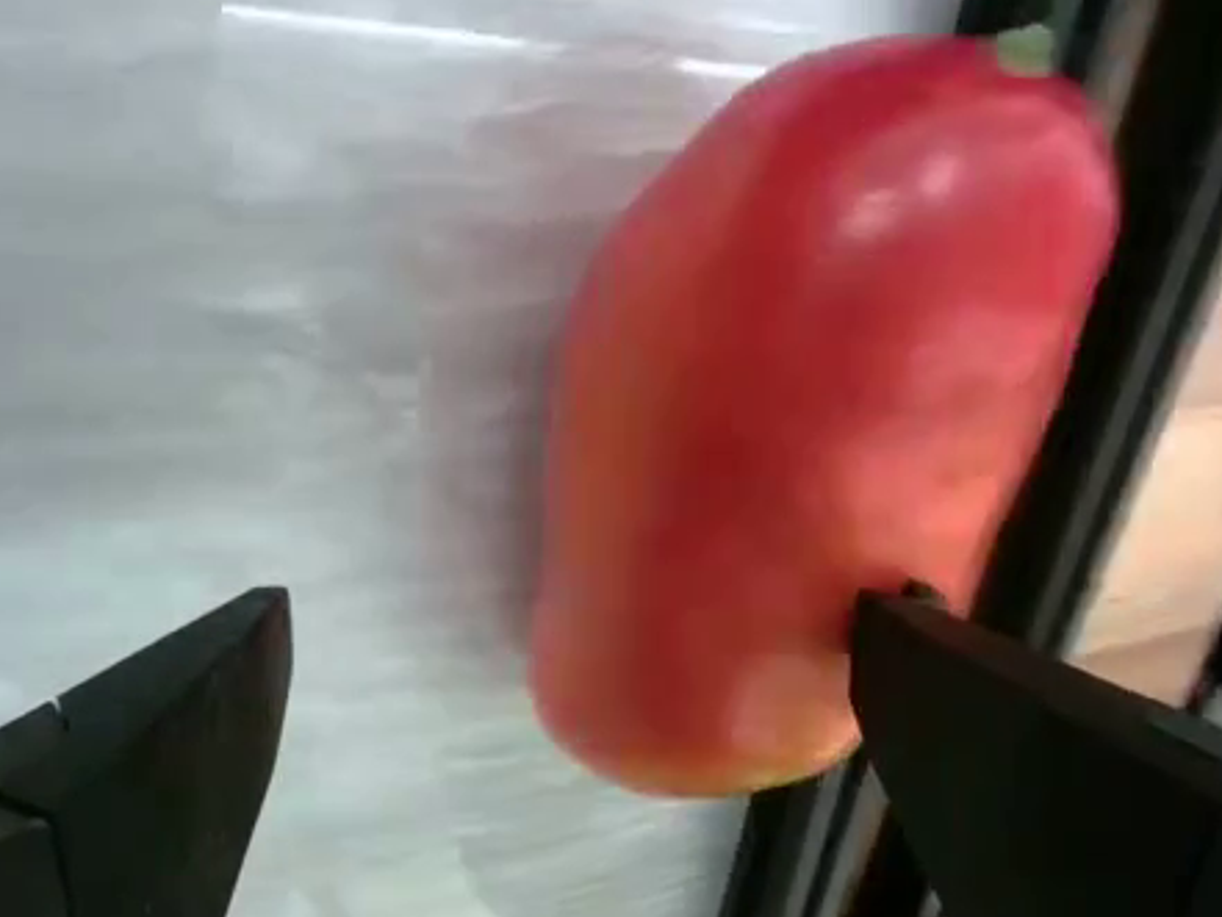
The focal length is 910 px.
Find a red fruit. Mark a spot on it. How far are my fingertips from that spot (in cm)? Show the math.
Where the fingertips would meet: pixel (593, 640), depth ≈ 10.9 cm
Red fruit: pixel (832, 306), depth ≈ 10.2 cm
Forward = object depth - fingertip depth = 10.2 - 10.9 = -0.7 cm
Right of the fingertips ≈ 2.6 cm
Down from the fingertips ≈ -3.9 cm
Total distance = √(forward² + right² + down²) = √((-0.7)² + 2.6² + (-3.9)²) = 4.7 cm
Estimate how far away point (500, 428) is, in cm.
15.3
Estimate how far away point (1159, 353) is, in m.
0.184
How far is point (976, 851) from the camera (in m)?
0.083
